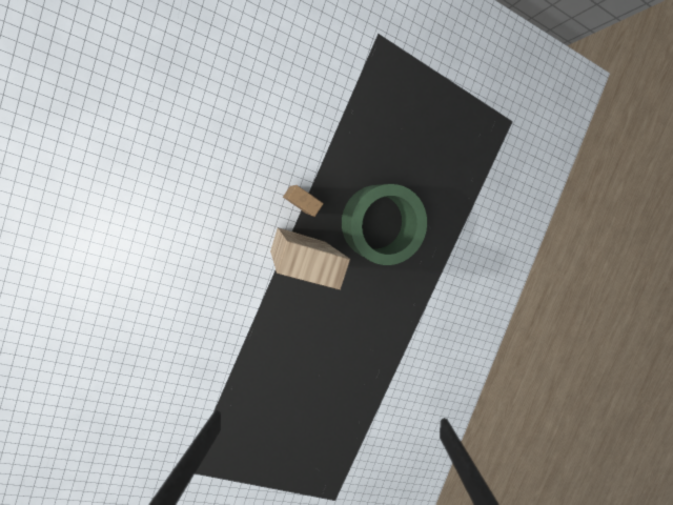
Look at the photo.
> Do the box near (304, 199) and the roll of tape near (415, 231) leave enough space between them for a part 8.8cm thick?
no
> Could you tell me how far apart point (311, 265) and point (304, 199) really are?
8.5cm
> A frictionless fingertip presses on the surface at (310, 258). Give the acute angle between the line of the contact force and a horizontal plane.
90 degrees
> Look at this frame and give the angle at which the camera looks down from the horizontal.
73 degrees
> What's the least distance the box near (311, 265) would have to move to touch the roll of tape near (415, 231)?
2.8cm
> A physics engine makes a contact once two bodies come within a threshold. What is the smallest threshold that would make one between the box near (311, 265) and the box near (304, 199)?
2.9cm
